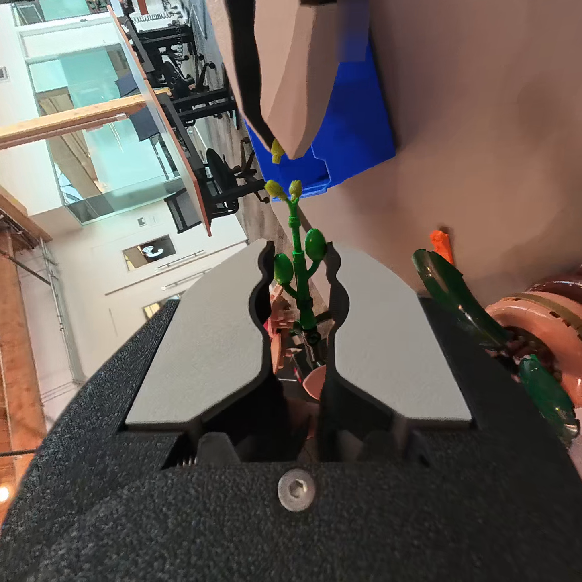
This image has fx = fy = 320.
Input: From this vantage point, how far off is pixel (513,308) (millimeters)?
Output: About 220 millimeters.
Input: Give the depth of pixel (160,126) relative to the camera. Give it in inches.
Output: About 118.0 inches.
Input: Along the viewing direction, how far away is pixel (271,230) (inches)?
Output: About 152.5 inches.
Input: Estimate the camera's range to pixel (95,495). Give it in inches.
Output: About 2.2 inches.
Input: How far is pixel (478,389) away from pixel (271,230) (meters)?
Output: About 3.892 meters.
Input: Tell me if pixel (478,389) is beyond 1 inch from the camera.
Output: Yes.
